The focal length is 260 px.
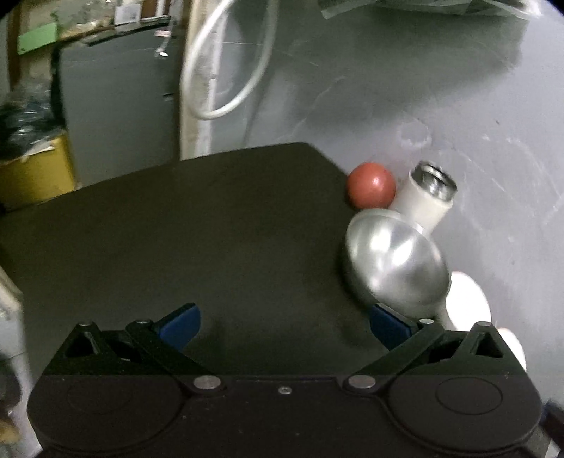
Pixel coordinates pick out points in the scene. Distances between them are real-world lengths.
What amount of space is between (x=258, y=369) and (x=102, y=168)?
0.993 m

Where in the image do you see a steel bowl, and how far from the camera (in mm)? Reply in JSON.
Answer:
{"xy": [394, 264], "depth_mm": 279}

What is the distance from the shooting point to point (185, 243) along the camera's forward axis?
0.253 m

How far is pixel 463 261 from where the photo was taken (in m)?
0.301

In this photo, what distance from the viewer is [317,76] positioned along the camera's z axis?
0.397m

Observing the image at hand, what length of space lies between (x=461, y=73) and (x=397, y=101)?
10.7cm

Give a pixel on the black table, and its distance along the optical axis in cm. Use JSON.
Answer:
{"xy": [211, 229], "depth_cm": 27.4}

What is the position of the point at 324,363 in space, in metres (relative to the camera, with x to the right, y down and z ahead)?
(0.033, 0.104, 0.205)

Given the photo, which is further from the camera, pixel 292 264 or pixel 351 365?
pixel 292 264

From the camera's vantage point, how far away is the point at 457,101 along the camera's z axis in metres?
0.237

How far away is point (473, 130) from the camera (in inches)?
9.30

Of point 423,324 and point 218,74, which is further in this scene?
point 218,74

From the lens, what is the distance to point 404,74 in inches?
10.91

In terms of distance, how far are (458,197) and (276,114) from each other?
402mm

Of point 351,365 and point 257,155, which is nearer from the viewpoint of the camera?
point 351,365

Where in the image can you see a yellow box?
(35, 173)

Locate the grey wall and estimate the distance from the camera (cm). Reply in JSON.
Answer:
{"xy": [423, 88], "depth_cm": 26.6}

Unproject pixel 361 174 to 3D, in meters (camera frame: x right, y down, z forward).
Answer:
(0.101, -0.089, 0.331)

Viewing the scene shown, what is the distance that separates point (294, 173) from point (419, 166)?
0.593 ft

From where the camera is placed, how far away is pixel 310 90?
16.61 inches

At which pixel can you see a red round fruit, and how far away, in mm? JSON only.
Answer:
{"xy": [370, 190], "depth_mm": 323}

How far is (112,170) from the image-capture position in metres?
0.834
